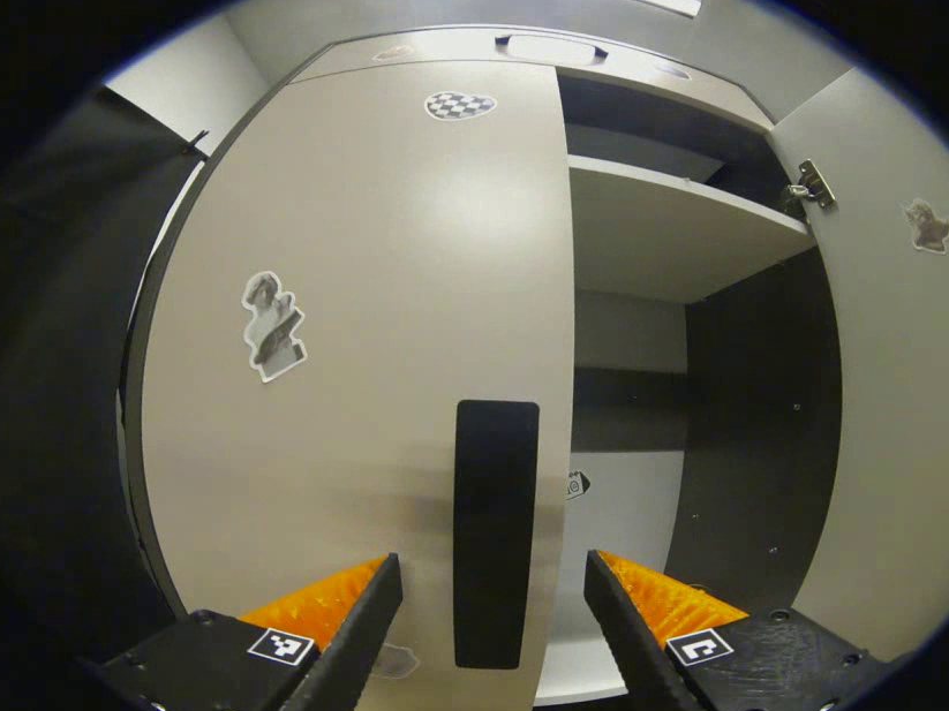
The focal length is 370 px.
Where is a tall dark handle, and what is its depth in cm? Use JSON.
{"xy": [496, 531], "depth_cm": 12.8}
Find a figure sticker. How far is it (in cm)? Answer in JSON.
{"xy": [275, 325], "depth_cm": 15.3}
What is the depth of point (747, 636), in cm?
6.0
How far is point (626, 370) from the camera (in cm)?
47.6
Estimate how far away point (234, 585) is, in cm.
14.4
